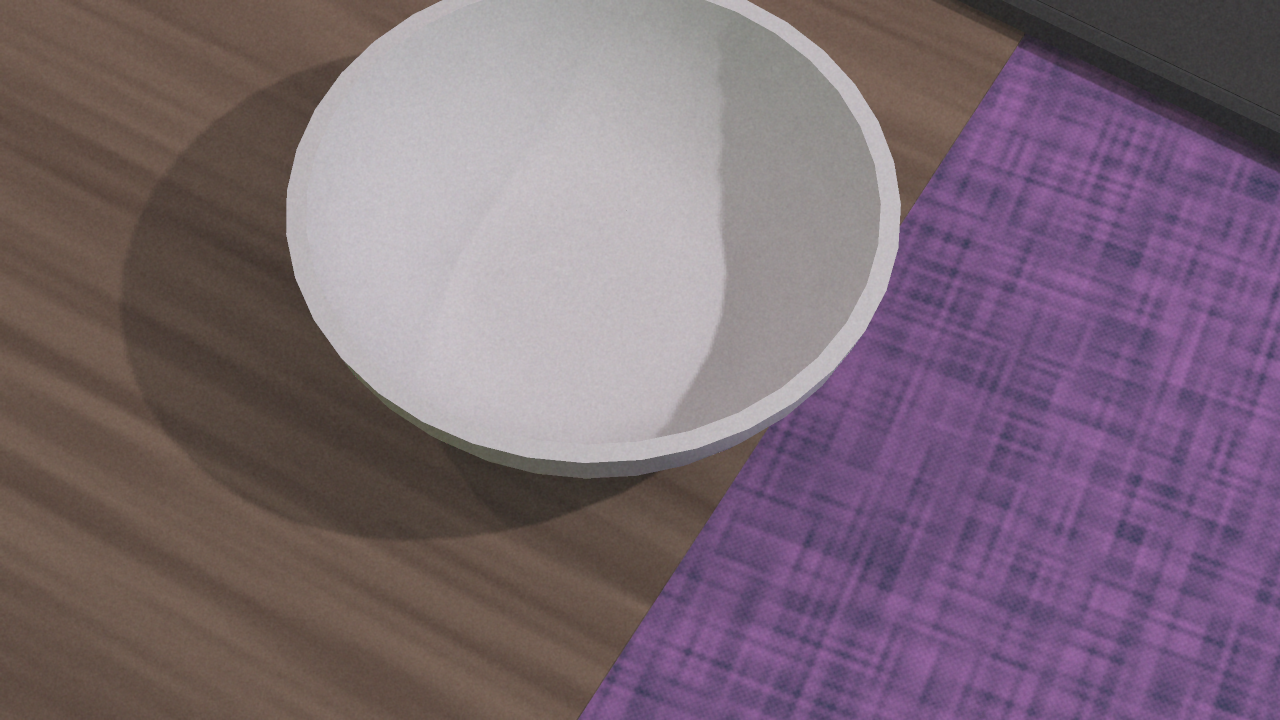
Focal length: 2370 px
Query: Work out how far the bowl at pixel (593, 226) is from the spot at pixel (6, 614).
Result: Around 4.3 inches
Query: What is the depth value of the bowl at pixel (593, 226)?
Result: Around 15.1 inches
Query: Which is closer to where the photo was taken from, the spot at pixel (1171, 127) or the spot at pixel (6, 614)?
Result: The spot at pixel (6, 614)
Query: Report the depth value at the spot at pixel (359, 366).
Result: Around 13.3 inches
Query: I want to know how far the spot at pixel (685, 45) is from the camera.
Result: Around 15.1 inches
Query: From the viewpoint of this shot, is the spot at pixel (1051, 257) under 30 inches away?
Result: Yes
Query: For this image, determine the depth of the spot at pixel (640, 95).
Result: Around 15.3 inches
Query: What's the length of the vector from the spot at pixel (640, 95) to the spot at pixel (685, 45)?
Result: Around 0.5 inches
